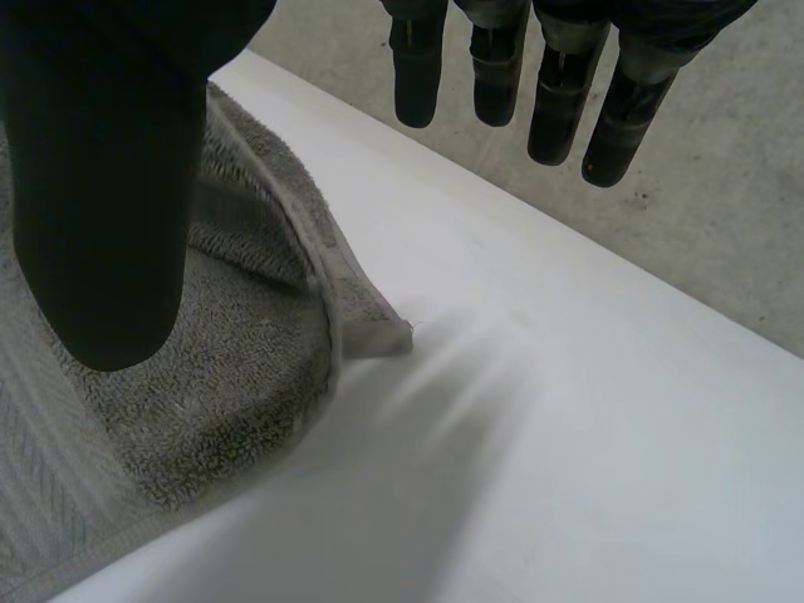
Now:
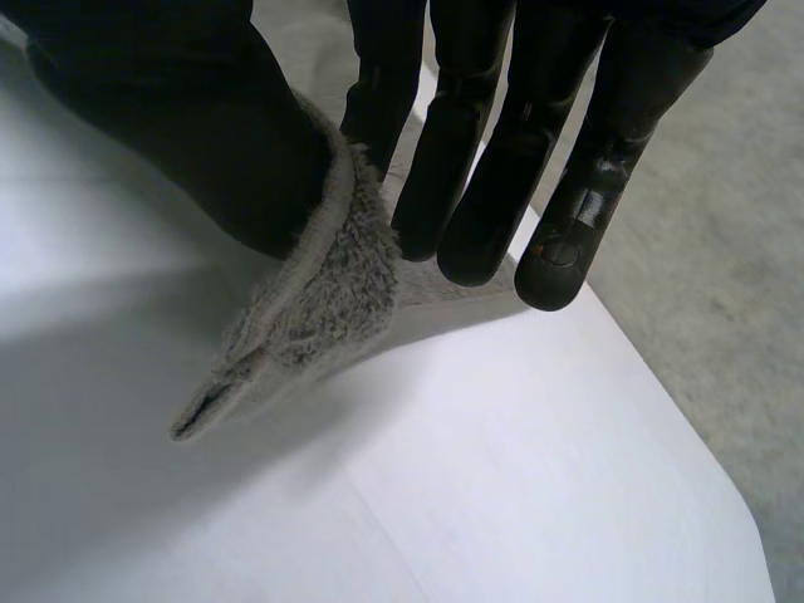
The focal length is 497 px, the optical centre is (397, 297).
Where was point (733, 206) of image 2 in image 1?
[800, 156]
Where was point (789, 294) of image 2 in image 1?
out of view
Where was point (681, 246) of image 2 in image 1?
[762, 216]
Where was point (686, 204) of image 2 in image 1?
[746, 173]
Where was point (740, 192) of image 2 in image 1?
[801, 140]
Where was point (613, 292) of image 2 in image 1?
[709, 287]
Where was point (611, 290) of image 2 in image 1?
[705, 286]
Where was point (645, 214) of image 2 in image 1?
[706, 199]
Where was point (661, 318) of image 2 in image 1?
[775, 294]
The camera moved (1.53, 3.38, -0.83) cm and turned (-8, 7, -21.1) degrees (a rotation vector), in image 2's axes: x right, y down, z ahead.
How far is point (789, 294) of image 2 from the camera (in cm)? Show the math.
Match in image 1: out of view, so can't triangulate
Depth ≈ 55.5 cm
